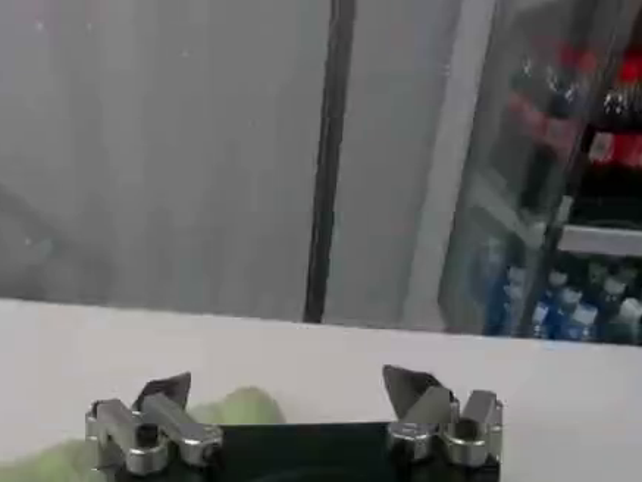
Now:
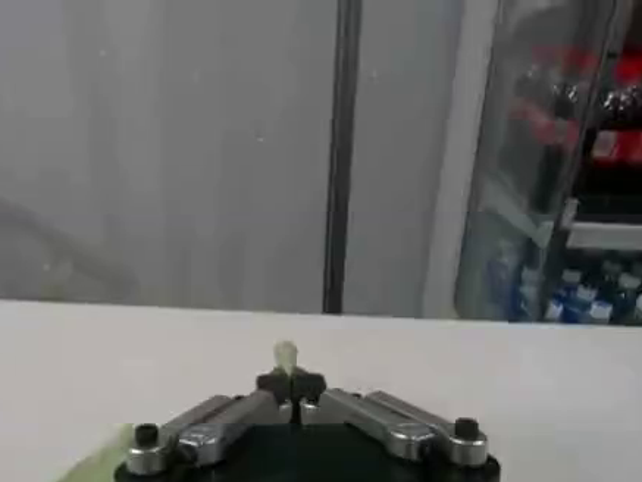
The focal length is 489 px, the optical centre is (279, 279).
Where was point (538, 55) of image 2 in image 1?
[536, 50]
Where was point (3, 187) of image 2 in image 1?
out of view
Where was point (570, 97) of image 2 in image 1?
[567, 95]
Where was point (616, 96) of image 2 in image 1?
[614, 97]
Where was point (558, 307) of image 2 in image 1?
[544, 309]
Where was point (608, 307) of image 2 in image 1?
[593, 311]
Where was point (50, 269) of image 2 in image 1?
[26, 249]
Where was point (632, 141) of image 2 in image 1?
[627, 145]
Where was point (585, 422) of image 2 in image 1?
[581, 452]
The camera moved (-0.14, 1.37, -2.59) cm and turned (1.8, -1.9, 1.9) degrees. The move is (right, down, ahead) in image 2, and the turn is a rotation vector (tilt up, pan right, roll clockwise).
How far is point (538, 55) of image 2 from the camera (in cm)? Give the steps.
In image 1: (536, 50)
Lens distortion: small
Corrected for the turn = (536, 50) rotated by (-1.8, 1.9, -1.9) degrees = (546, 56)
Parallax in x = 546 − 538 = 8 px, too small to triangulate
Depth ≈ 78.6 cm
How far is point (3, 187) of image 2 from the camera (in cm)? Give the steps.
In image 1: out of view, so can't triangulate
Depth ≈ 149.4 cm
